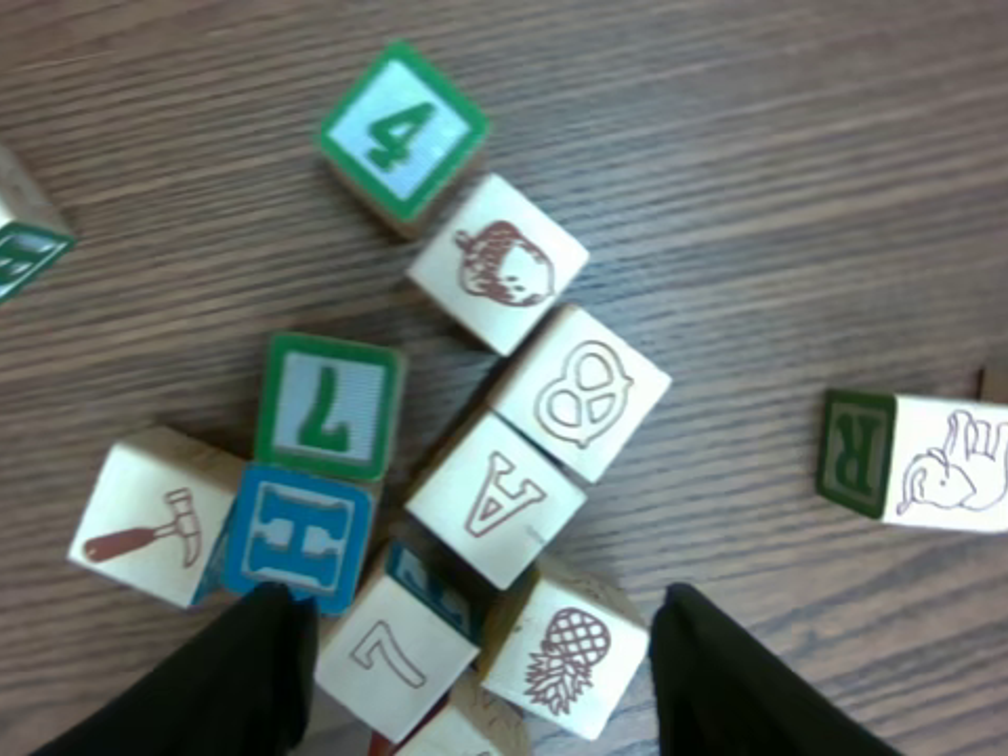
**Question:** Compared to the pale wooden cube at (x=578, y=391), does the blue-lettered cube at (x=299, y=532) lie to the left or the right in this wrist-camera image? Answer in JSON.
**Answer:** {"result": "left"}

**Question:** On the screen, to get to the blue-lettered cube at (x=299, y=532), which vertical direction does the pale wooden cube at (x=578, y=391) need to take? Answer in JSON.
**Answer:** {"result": "down"}

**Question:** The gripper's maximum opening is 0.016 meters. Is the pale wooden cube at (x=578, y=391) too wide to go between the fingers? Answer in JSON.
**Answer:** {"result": true}

